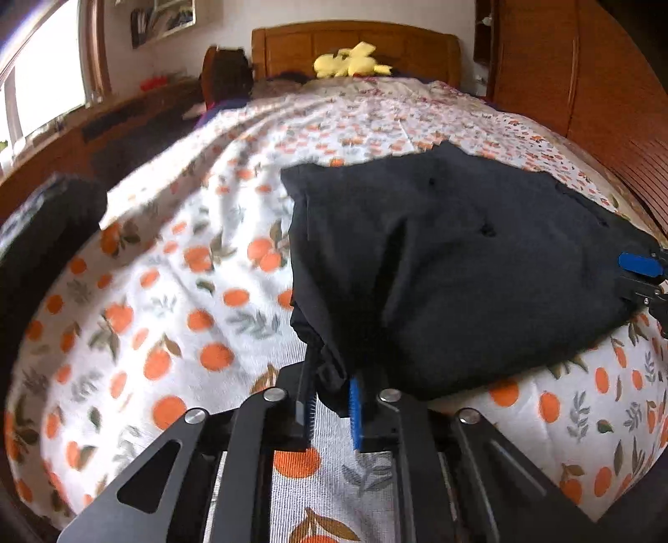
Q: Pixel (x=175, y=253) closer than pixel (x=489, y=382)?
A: nope
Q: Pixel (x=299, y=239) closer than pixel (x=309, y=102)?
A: yep
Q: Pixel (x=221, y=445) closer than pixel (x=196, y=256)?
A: yep
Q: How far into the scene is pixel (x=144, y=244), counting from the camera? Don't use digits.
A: twenty-three centimetres
